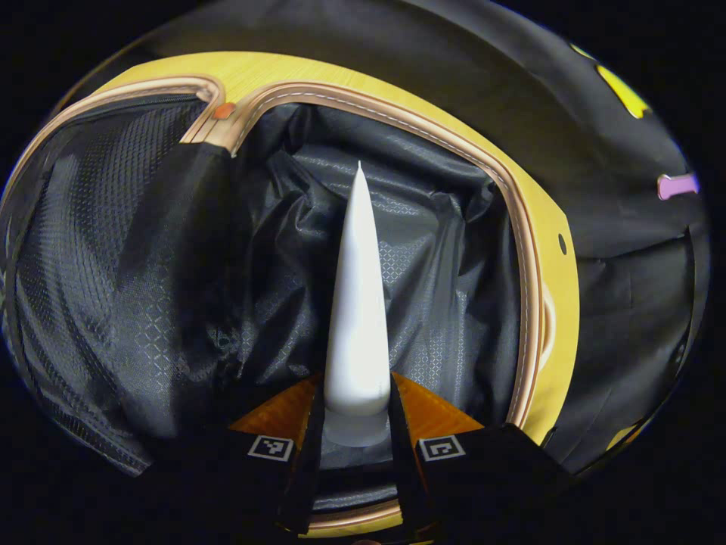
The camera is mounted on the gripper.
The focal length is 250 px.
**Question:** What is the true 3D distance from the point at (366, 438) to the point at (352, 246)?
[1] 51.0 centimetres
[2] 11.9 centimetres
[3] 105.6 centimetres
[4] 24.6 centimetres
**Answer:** [2]

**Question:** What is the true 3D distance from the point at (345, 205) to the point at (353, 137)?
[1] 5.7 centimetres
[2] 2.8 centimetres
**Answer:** [1]

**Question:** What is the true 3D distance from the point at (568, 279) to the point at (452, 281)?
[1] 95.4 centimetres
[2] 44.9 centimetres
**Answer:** [2]

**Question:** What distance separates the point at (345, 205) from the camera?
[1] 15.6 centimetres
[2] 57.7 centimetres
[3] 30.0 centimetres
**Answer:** [1]

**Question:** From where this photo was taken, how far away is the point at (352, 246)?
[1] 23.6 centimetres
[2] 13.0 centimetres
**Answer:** [2]

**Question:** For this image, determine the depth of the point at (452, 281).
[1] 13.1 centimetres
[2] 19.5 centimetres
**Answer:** [2]

